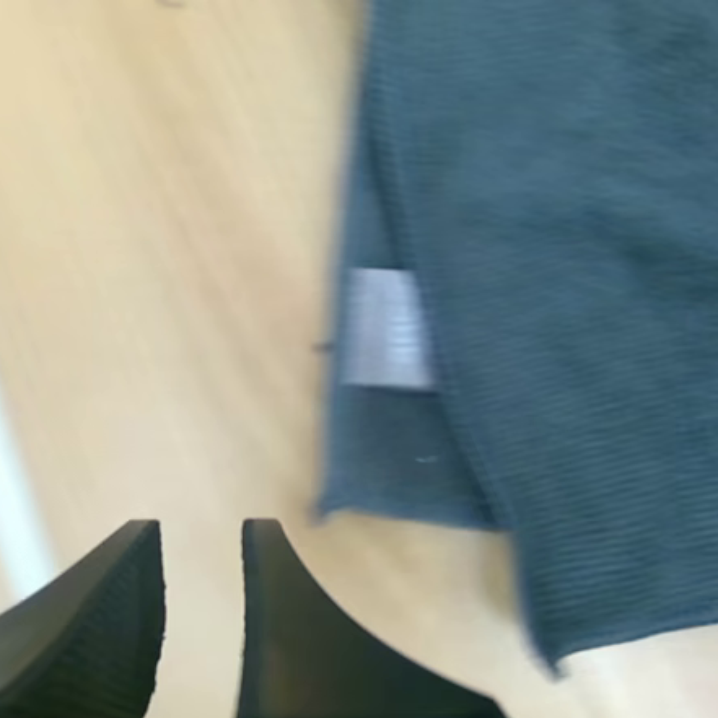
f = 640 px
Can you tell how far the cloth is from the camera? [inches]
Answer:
Its depth is about 6 inches.
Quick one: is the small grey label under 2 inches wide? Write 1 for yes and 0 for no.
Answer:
1
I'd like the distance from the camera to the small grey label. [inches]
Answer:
It's about 7 inches away.
